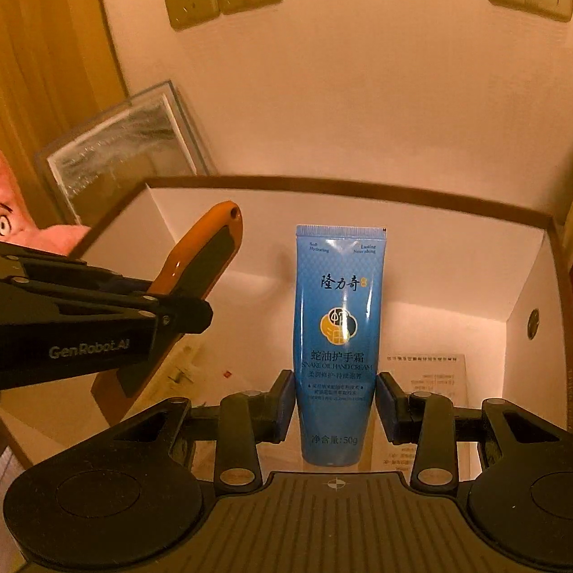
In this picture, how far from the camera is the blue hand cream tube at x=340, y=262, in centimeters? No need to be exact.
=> 14cm
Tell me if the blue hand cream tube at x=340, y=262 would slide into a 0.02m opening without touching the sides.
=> No
